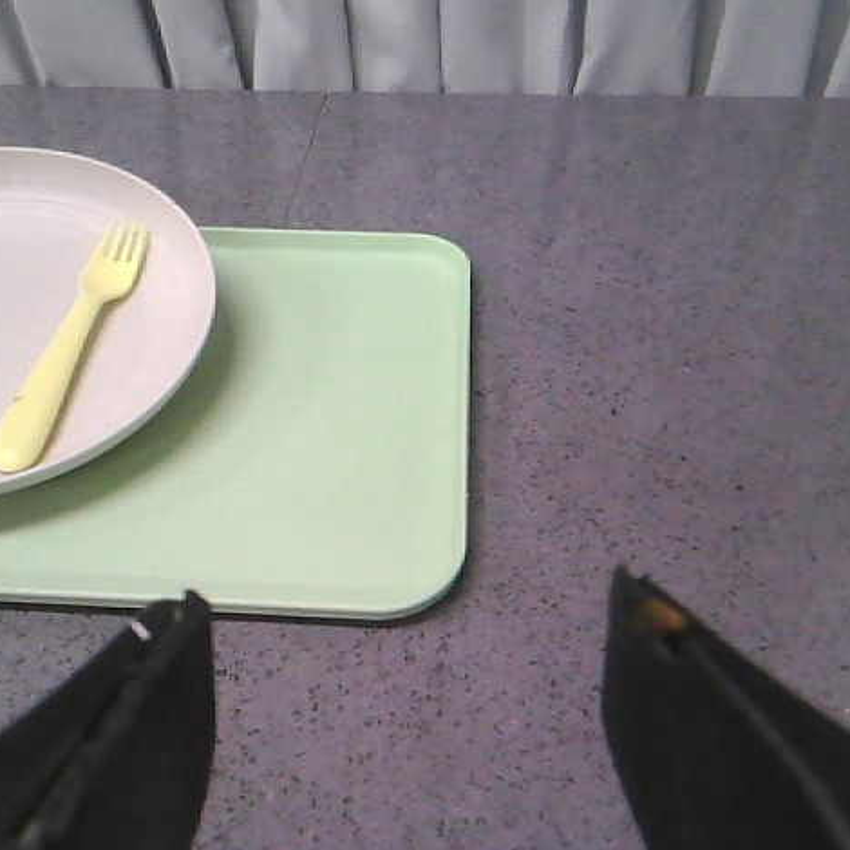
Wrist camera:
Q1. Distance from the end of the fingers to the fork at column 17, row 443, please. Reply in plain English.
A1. The separation between the fingertips and the fork at column 17, row 443 measures 33.8 centimetres.

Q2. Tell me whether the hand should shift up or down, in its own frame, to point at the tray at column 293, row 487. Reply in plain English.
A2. For pointing at the tray at column 293, row 487, the required vertical shift in the gripper's frame is down.

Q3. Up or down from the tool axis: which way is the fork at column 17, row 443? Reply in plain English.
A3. In the tool frame, pointing straight at the fork at column 17, row 443 requires the gripper to move down.

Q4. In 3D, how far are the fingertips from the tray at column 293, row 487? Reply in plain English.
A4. The tray at column 293, row 487 is located 27.7 centimetres from the end effector's fingertips.

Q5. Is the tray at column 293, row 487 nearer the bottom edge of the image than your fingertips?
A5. No.

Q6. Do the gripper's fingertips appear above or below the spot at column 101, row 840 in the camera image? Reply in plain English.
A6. The gripper's fingertips appear above the spot at column 101, row 840 in the camera image.

